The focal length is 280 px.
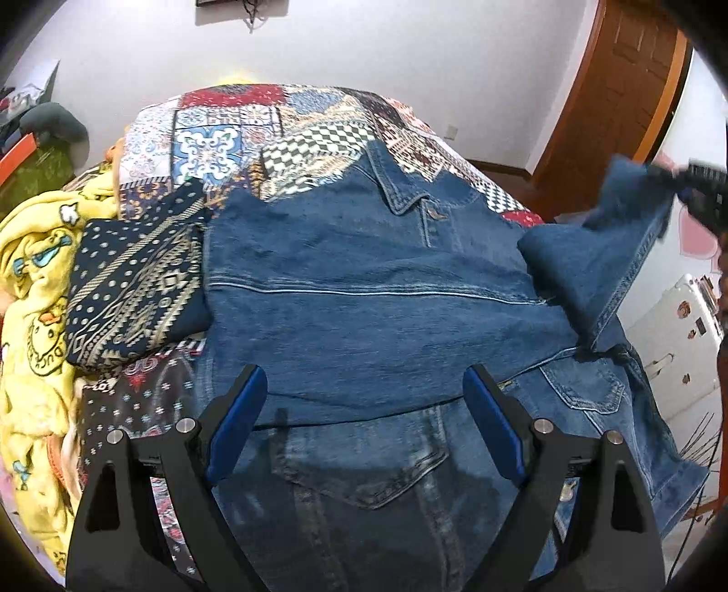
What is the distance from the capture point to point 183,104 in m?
0.384

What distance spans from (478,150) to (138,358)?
208.2 centimetres

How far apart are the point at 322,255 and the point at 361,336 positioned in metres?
0.087

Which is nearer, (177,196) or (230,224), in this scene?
(230,224)

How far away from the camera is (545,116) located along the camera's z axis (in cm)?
145.1

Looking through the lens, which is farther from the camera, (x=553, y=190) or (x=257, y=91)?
(x=553, y=190)

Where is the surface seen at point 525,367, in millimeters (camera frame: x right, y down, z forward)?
(139, 62, 206)

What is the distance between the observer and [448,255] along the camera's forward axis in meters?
0.277

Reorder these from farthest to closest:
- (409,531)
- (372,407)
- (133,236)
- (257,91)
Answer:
(257,91) → (133,236) → (372,407) → (409,531)

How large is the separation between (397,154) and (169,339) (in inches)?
18.53

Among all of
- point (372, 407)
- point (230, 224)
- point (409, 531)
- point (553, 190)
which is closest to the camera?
point (409, 531)

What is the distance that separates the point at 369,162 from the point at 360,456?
296 millimetres

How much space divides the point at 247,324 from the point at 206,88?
24.92 inches

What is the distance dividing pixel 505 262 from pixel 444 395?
192mm

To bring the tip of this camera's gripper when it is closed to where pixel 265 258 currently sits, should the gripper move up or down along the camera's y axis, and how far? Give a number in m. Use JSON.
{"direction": "up", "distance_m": 0.066}

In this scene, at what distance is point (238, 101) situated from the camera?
0.443 metres

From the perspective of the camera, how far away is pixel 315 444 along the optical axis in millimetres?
151

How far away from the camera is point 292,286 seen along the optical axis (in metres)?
0.216

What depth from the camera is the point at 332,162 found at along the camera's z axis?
0.346m

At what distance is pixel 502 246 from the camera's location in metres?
0.313

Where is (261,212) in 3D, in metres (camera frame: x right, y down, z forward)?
(-0.094, -0.075, 0.235)

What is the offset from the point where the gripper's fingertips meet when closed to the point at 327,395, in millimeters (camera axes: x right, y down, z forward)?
(-24, 30, 41)

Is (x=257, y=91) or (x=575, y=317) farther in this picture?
(x=257, y=91)

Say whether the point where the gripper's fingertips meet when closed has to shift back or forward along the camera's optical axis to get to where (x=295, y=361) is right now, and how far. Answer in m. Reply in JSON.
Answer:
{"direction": "forward", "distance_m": 0.049}

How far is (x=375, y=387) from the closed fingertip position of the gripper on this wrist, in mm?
56

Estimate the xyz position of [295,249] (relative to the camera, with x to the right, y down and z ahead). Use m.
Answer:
(-0.060, -0.040, 0.239)

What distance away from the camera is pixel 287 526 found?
0.106m
